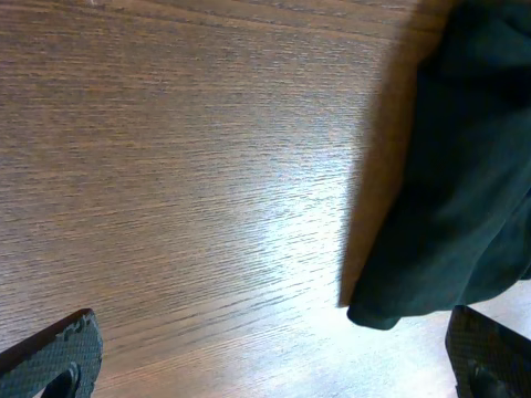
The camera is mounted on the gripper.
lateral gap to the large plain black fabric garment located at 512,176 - 13.8 cm right
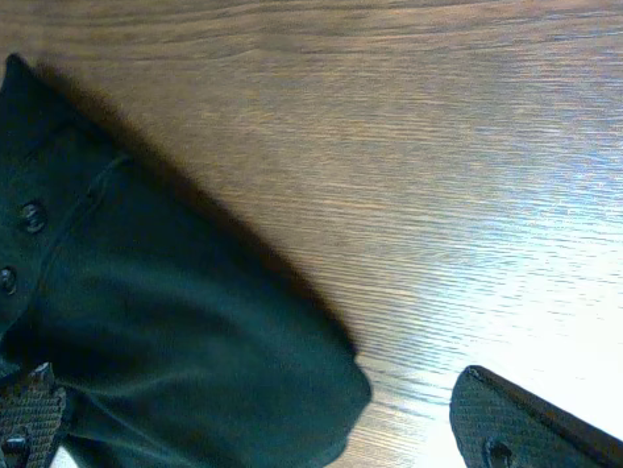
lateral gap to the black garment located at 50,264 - 8.9 cm left
